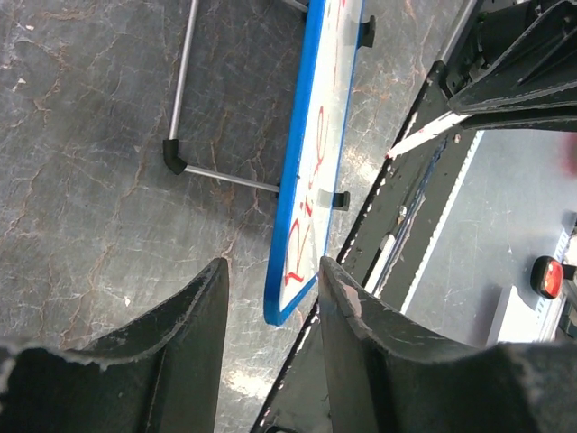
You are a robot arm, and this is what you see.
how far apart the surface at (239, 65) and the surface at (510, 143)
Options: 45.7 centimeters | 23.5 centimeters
45.7 centimeters
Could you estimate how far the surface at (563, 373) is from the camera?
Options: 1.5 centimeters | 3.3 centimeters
3.3 centimeters
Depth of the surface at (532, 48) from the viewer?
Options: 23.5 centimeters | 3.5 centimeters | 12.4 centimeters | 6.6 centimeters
23.5 centimeters
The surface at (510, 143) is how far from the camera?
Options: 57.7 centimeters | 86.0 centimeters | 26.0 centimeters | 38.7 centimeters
57.7 centimeters
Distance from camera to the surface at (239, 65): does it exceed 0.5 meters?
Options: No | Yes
No
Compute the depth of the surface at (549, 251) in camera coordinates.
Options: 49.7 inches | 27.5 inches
27.5 inches
